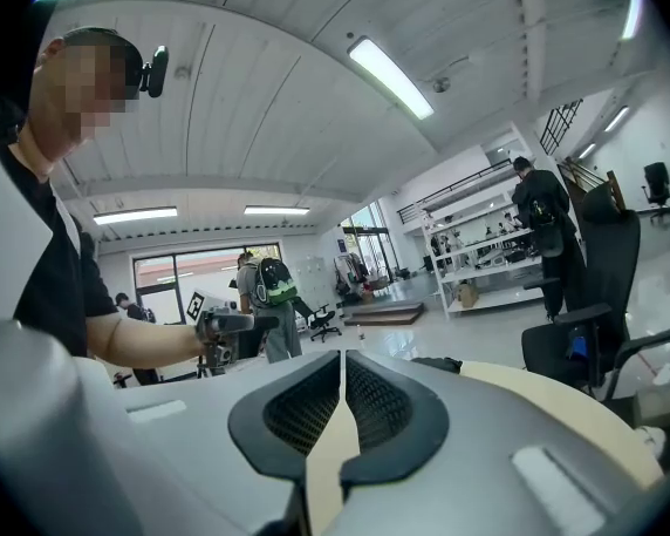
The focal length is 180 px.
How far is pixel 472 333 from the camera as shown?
180.6 centimetres

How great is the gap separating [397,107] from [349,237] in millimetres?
4033

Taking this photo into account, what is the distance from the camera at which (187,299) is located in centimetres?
328.8

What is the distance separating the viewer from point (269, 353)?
1.539m

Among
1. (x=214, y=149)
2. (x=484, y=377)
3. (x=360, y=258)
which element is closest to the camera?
(x=484, y=377)

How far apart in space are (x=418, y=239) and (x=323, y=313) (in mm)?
4477

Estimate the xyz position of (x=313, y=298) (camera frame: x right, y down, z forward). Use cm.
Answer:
(-56.1, 78.8, 450.9)

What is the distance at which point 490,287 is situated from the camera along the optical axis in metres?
2.541

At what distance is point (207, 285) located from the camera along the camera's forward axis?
11.981 feet

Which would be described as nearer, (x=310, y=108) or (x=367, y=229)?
(x=310, y=108)

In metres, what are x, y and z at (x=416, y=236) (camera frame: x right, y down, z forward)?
(2.998, -1.166, 6.076)

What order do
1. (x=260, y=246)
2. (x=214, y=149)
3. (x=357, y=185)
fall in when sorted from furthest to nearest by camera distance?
(x=260, y=246) → (x=357, y=185) → (x=214, y=149)

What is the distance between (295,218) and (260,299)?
341.6cm

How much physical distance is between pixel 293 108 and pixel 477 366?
2389mm

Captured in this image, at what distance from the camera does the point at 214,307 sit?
317mm

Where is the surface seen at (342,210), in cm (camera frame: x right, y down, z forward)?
(19.3, -148.4, 441.7)

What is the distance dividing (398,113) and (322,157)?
1264mm

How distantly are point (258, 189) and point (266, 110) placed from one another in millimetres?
1267

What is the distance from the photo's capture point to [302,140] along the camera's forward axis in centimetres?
195.7

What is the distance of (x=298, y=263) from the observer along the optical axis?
440.6 centimetres

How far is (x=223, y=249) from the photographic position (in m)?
3.989

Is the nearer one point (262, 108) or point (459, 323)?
point (262, 108)
